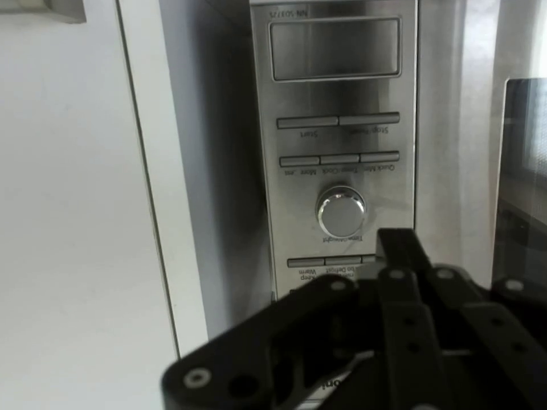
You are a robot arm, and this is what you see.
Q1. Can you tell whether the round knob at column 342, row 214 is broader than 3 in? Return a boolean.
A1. false

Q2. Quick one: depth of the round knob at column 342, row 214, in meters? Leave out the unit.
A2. 0.236

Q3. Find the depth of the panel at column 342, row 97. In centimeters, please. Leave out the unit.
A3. 22.5

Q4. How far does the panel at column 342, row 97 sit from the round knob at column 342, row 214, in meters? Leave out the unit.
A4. 0.064

